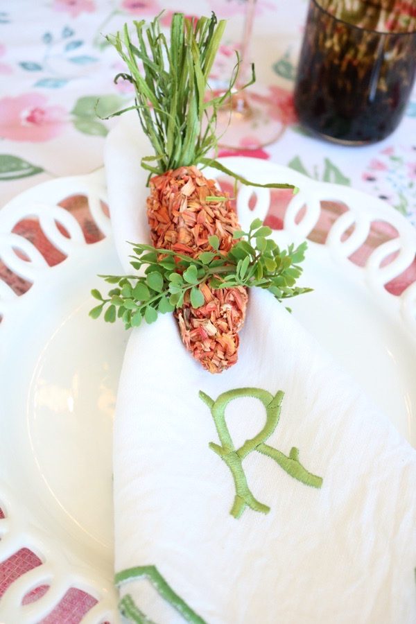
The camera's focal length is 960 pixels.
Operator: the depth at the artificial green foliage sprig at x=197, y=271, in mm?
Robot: 421
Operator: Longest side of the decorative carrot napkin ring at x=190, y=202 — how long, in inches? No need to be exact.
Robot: 6
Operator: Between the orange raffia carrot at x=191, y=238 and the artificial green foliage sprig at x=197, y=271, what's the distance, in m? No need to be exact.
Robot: 0.02
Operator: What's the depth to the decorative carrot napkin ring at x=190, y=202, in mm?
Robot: 442
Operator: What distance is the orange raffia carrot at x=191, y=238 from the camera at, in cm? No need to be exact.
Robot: 44
